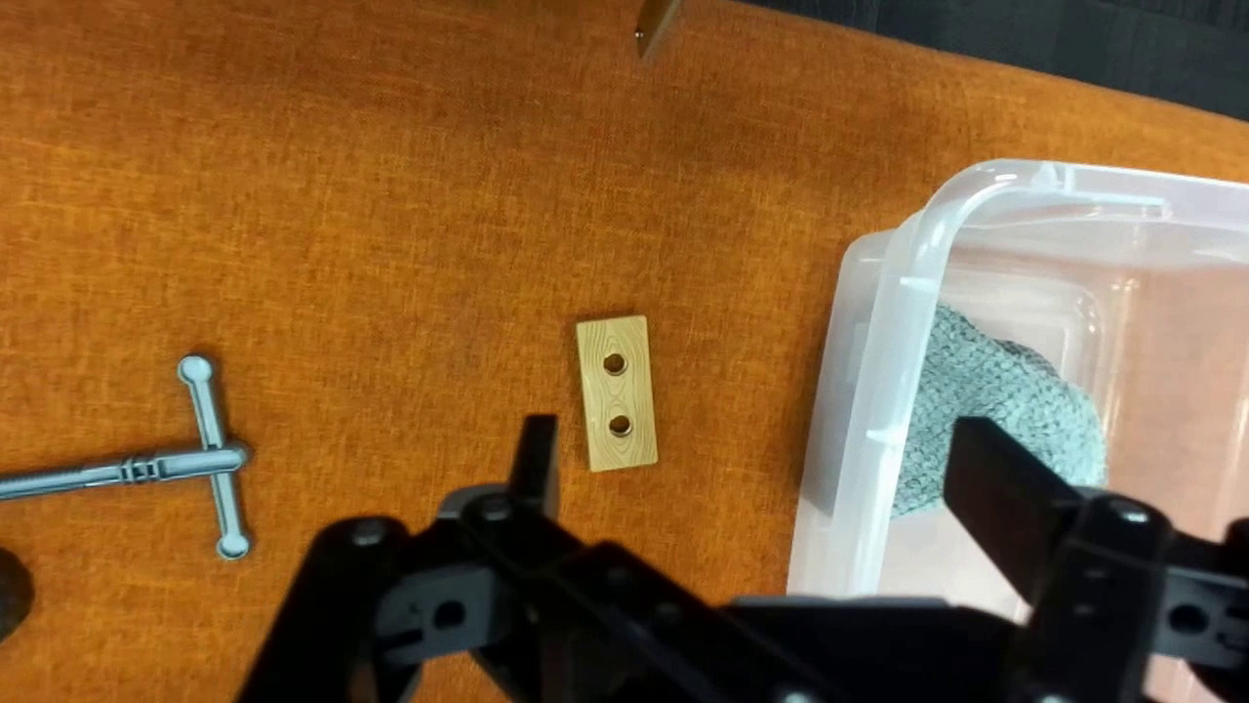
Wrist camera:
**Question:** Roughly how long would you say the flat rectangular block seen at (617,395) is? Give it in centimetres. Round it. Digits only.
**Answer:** 9

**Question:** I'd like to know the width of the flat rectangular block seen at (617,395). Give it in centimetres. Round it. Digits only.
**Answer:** 4

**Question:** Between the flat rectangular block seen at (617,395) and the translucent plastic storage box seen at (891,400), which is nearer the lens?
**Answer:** translucent plastic storage box

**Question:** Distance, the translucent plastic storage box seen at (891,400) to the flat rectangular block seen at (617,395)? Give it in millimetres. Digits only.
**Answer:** 165

